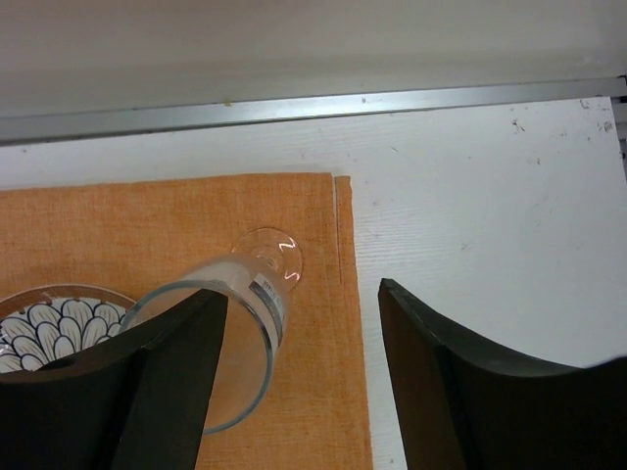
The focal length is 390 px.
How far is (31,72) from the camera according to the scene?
1.028ft

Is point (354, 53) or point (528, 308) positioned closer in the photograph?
point (354, 53)

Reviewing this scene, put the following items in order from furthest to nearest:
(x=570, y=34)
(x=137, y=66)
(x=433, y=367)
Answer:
(x=570, y=34)
(x=137, y=66)
(x=433, y=367)

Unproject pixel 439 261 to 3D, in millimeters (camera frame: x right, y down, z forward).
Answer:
(119, 23, 371)

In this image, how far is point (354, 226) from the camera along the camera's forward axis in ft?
1.195

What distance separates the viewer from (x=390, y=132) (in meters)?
0.379

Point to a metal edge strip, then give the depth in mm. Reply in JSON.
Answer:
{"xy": [294, 105], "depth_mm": 372}

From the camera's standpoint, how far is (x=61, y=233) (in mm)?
323

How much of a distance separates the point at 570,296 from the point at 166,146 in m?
0.419

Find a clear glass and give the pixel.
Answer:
(256, 284)

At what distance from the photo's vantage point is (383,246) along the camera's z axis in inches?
14.42

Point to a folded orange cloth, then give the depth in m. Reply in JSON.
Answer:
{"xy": [118, 225], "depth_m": 0.330}

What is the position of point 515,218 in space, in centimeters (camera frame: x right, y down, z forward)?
(20.1, -1.9, 38.6)

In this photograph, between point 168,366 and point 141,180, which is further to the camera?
point 141,180

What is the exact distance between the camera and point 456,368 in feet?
0.231

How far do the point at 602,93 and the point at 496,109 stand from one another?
0.403 feet

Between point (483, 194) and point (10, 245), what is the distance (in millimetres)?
430

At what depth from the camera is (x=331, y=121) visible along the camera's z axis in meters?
0.373

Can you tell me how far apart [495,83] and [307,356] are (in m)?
0.330

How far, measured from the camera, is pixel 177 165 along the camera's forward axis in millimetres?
351
